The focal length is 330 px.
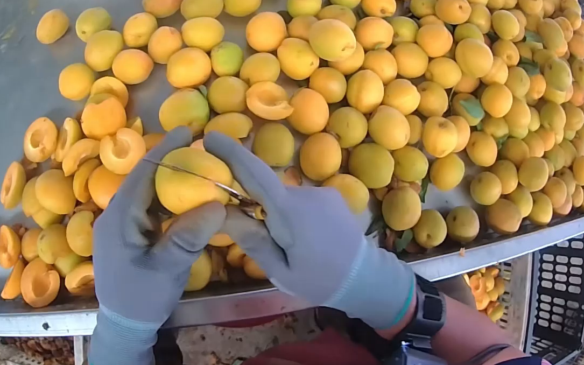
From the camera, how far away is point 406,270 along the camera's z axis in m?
0.243

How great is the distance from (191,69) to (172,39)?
41mm

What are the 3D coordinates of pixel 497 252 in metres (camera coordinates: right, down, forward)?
(0.257, 0.079, 0.348)

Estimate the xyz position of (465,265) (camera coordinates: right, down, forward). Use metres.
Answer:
(0.201, 0.091, 0.337)

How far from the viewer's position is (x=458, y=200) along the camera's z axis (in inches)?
15.80

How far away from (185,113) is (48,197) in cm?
16.8

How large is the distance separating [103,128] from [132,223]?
0.504 ft

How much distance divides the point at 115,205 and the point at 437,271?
1.042 feet

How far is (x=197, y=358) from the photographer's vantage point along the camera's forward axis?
67.2 centimetres

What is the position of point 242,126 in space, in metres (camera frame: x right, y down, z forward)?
(-0.047, -0.055, 0.316)

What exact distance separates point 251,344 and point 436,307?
581mm

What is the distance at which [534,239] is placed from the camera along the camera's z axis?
0.364 meters

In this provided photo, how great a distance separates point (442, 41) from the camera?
1.166ft

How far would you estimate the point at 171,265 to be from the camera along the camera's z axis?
190 mm

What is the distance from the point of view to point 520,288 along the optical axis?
0.587 m

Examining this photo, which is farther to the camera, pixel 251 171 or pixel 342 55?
pixel 342 55

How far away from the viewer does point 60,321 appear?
0.250 metres

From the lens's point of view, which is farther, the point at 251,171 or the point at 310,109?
the point at 310,109

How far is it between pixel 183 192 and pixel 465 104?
1.178 ft

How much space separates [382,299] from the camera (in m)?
0.220
